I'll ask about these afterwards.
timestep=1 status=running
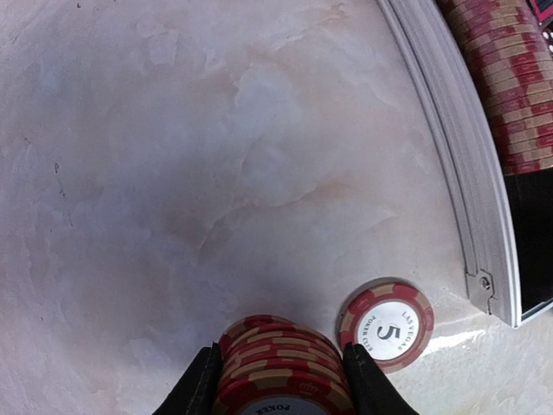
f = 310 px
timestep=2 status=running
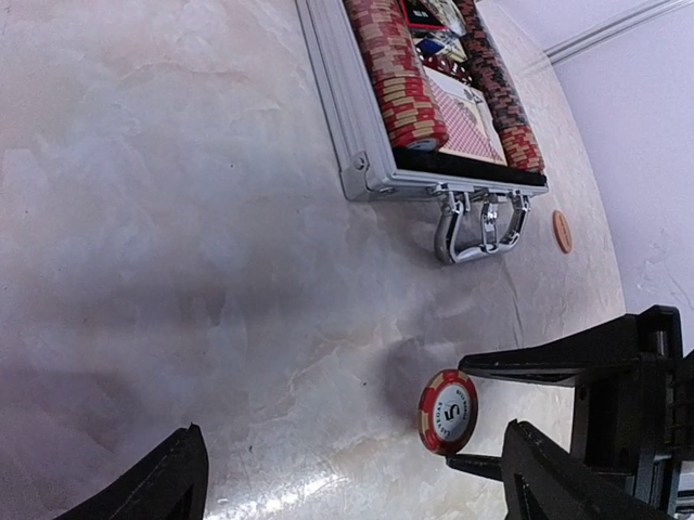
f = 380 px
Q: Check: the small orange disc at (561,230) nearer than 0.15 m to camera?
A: No.
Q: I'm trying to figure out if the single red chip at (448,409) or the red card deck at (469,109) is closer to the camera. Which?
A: That's the single red chip.
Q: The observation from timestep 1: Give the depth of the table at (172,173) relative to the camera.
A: The camera is 0.113 m from the table at (172,173).
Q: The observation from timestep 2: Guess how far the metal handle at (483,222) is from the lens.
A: Estimated at 0.230 m.
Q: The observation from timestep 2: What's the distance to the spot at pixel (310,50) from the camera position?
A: 0.190 m from the camera.
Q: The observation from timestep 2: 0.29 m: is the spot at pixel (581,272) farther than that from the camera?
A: Yes.
